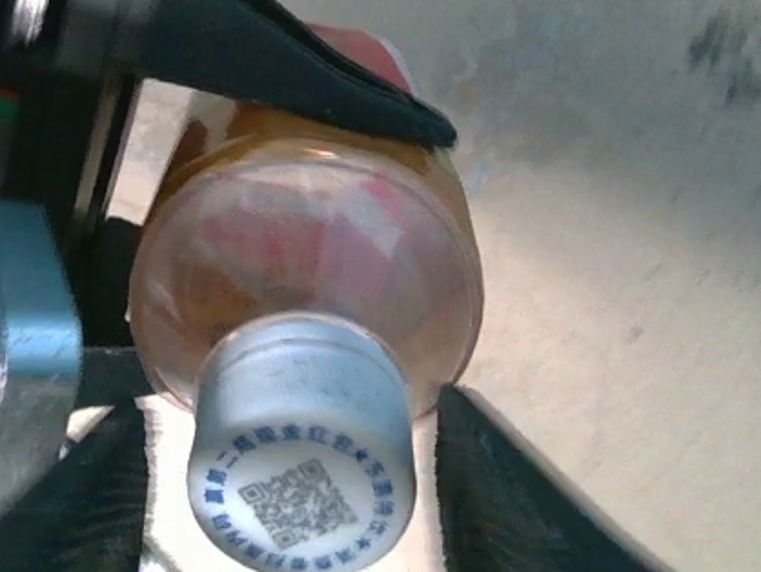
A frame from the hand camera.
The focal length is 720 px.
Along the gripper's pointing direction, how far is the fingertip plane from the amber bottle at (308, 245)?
3.2 centimeters.
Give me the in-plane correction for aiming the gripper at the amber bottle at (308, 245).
Right: 0.2 centimeters / up: 0.9 centimeters.
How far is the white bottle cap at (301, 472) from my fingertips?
1.0 centimeters.
